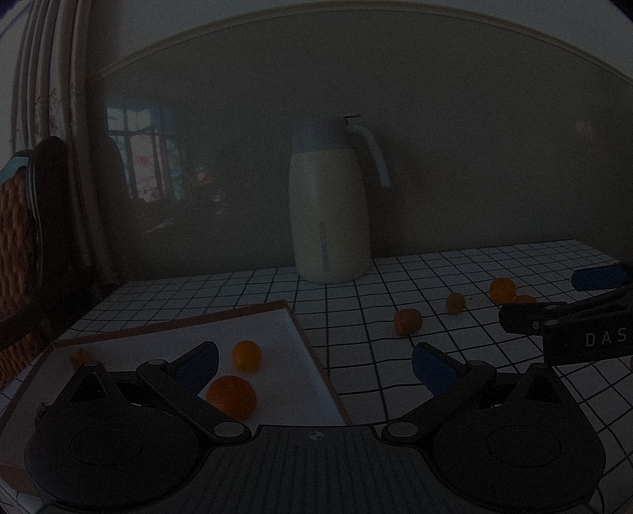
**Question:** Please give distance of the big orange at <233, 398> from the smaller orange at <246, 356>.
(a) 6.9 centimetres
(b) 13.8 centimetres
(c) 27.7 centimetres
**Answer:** a

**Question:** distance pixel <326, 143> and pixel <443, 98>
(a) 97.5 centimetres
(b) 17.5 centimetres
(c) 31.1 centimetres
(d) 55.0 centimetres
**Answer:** c

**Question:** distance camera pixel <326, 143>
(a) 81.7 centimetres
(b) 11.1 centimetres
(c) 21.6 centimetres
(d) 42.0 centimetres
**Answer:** d

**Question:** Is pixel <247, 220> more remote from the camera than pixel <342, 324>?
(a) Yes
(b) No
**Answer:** a

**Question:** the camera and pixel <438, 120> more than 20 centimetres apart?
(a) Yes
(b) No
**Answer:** a

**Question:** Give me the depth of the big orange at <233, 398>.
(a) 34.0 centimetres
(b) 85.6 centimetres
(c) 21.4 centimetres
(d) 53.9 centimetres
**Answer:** c

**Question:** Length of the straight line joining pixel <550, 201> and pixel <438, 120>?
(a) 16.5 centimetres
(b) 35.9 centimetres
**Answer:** b

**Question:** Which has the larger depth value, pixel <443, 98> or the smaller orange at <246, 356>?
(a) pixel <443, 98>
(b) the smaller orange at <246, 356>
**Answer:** a

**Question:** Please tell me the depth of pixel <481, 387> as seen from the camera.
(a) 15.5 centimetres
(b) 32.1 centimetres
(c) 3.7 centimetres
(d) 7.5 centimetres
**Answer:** d

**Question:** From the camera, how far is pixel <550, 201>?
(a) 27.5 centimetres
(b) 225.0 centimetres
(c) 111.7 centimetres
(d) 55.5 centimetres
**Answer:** d

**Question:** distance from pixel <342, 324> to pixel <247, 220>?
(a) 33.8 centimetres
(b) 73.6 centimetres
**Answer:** a

